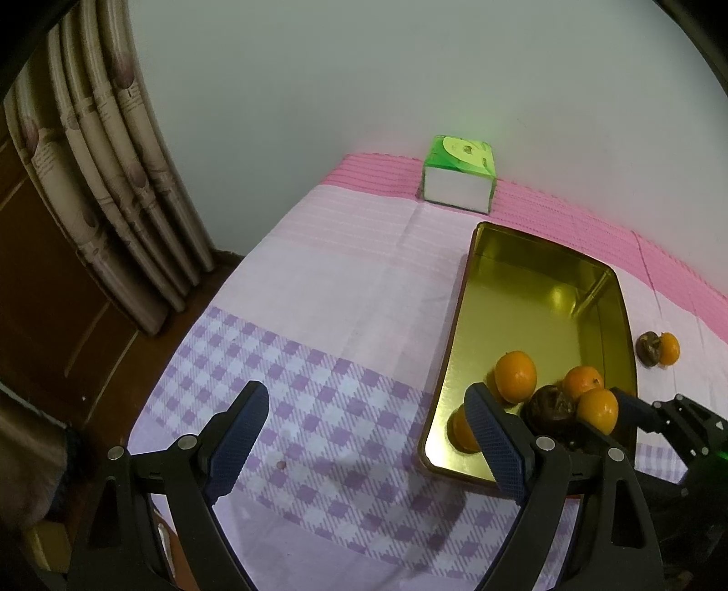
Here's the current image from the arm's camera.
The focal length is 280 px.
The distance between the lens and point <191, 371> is 23 cm.
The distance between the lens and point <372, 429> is 19 cm.
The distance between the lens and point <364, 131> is 43 cm.
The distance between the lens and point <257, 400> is 10 cm.
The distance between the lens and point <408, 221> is 33 cm.
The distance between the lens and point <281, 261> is 30 cm.
